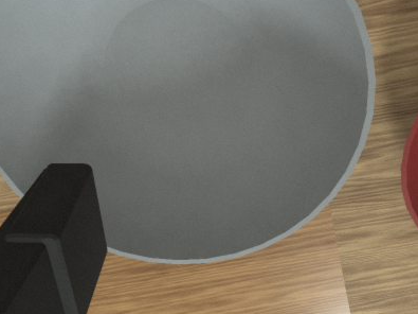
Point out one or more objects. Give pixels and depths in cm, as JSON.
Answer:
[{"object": "bowl", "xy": [174, 100], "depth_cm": 26.4}]

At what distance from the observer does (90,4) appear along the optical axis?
0.24 m

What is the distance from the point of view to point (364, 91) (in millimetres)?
210

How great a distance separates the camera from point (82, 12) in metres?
0.24

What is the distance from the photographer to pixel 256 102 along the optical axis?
0.855ft

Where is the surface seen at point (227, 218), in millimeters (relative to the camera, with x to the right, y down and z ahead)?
(10, 33, 268)

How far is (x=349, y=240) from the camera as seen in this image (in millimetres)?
311

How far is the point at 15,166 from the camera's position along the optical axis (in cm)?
24.4

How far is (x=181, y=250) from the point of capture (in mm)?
265

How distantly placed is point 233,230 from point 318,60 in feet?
0.32

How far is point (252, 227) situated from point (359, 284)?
0.12 metres

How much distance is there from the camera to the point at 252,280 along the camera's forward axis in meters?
0.33

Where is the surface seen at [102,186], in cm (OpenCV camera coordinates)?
(-5.7, 1.6, 27.0)
